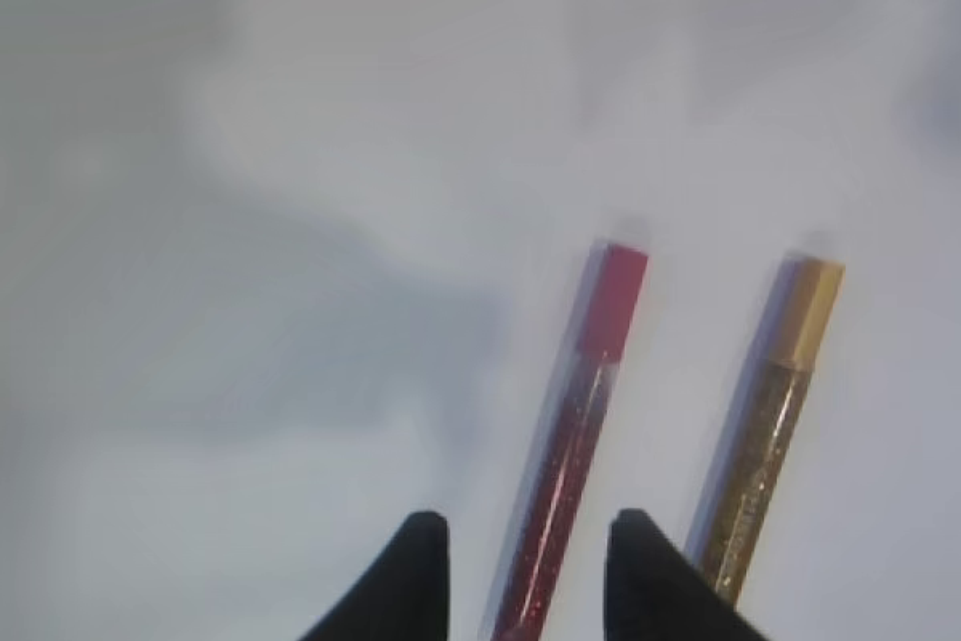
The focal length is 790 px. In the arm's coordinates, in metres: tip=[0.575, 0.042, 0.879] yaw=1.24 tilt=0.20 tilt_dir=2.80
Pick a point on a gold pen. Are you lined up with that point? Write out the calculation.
Gold pen: at (769, 423)
Spot straight below the gripper: (522, 402)
Gap right in the picture ≈ 0.070 m
Gap up in the picture ≈ -0.003 m
Picture right, in the arm's axes = (cos(yaw), sin(yaw)) = (cos(1.24), sin(1.24)) = (0.325, 0.946)
Picture up, in the arm's axes = (-sin(yaw), cos(yaw)) = (-0.946, 0.325)
Move = gap right * picture right + gap up * picture up = 0.070 * (0.325, 0.946) + (-0.003) * (-0.946, 0.325) = (0.026, 0.065) m
Goal = tip + move = (0.575, 0.042) + (0.026, 0.065) = (0.601, 0.107) m
Length of the move = sqrt(0.026^2 + 0.065^2) = 0.070 m
Lined up (within 0.02 m)? 0.070 >= 0.02, so no
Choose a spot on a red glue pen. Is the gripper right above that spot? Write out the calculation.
Red glue pen: at (569, 451)
Spot straight below the gripper: (522, 402)
Gap right in the picture ≈ 0.014 m
Gap up in the picture ≈ -0.012 m
Picture right, in the arm's axes = (cos(yaw), sin(yaw)) = (cos(1.24), sin(1.24)) = (0.325, 0.946)
Picture up, in the arm's axes = (-sin(yaw), cos(yaw)) = (-0.946, 0.325)
Move = gap right * picture right + gap up * picture up = 0.014 * (0.325, 0.946) + (-0.012) * (-0.946, 0.325) = (0.016, 0.009) m
Goal = tip + move = (0.575, 0.042) + (0.016, 0.009) = (0.591, 0.051) m
Length of the move = sqrt(0.016^2 + 0.009^2) = 0.018 m
Lined up (within 0.02 m)? 0.018 < 0.02, so yes
